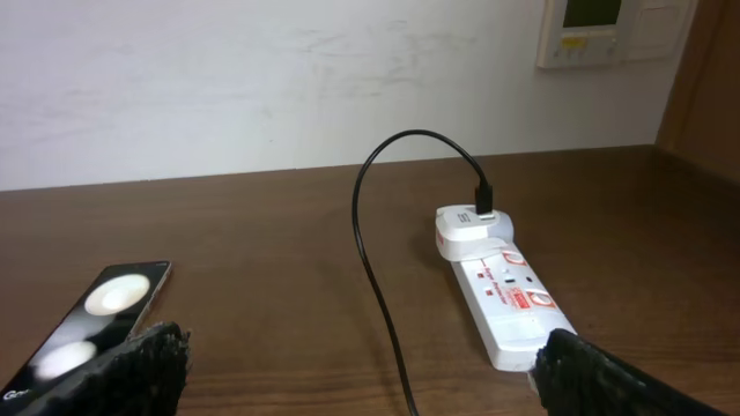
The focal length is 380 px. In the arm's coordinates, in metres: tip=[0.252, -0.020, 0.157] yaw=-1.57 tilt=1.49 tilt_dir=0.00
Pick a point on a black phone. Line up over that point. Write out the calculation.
Black phone: at (100, 318)
Spot straight below the gripper: below the image
Gap right in the image ≈ -0.250 m
Gap up in the image ≈ 0.175 m
Image right, in the arm's axes = (cos(yaw), sin(yaw)) = (cos(-1.57), sin(-1.57)) = (0.001, -1.000)
Image up, in the arm's axes = (-sin(yaw), cos(yaw)) = (1.000, 0.001)
Move = gap right * image right + gap up * image up = -0.250 * (0.001, -1.000) + 0.175 * (1.000, 0.001) = (0.175, 0.250) m
New position = tip + move = (0.252, -0.020) + (0.175, 0.250) = (0.427, 0.230) m
Distance to move = sqrt(0.175^2 + 0.250^2) = 0.305 m
Lined up already (within 0.02 m)? 0.305 >= 0.02, so no
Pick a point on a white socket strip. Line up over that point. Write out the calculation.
White socket strip: at (508, 294)
Spot straight below the gripper: below the image
Gap right in the image ≈ 0.109 m
Gap up in the image ≈ 0.172 m
Image right, in the arm's axes = (cos(yaw), sin(yaw)) = (cos(-1.57), sin(-1.57)) = (0.001, -1.000)
Image up, in the arm's axes = (-sin(yaw), cos(yaw)) = (1.000, 0.001)
Move = gap right * image right + gap up * image up = 0.109 * (0.001, -1.000) + 0.172 * (1.000, 0.001) = (0.172, -0.109) m
New position = tip + move = (0.252, -0.020) + (0.172, -0.109) = (0.424, -0.129) m
Distance to move = sqrt(0.172^2 + (-0.109)^2) = 0.204 m
Lined up already (within 0.02 m)? 0.204 >= 0.02, so no
